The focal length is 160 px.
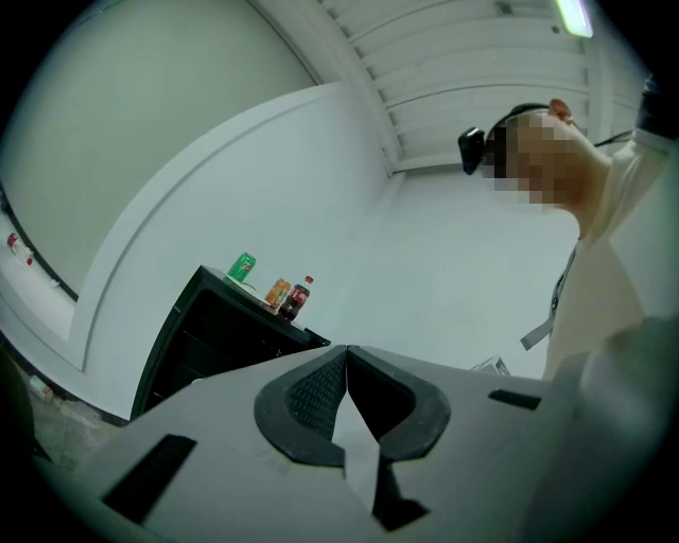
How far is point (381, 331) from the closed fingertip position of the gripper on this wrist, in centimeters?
72.1

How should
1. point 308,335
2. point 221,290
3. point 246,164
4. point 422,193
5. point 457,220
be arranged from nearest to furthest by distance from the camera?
point 221,290 < point 308,335 < point 246,164 < point 457,220 < point 422,193

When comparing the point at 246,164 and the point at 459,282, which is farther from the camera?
the point at 459,282

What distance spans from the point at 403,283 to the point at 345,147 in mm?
1032

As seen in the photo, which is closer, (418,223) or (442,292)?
(442,292)

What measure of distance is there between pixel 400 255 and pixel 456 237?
378 millimetres

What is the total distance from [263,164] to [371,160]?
3.290 ft

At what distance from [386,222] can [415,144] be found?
1006 millimetres

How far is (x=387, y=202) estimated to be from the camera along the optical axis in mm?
1301

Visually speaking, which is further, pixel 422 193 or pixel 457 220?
pixel 422 193

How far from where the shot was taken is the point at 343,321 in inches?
34.70

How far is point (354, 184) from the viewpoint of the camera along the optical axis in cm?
112.4

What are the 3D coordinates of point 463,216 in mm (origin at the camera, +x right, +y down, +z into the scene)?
(827, -371, 923)

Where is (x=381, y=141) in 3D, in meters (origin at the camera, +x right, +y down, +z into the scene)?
(0.377, -1.267, 1.299)

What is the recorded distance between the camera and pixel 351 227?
3.821 ft

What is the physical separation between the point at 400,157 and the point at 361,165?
653mm

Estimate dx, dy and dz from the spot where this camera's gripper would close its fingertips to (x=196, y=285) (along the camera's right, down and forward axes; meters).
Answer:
(-0.320, -0.021, 0.162)

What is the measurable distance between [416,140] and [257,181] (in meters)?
1.590

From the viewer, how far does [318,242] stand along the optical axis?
3.141ft

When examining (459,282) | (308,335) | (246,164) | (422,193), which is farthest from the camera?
(422,193)

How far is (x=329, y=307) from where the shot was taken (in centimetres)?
98.0

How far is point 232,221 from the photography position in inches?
23.26

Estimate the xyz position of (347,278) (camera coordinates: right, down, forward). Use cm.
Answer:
(3.0, 5.1, 103.9)

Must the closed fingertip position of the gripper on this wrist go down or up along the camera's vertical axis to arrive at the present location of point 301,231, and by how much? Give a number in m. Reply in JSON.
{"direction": "up", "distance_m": 0.269}

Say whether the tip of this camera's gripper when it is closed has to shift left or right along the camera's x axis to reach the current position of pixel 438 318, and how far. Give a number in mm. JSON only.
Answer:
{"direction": "right", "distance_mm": 442}

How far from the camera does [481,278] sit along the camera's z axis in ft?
2.199

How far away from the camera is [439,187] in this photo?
118.6cm
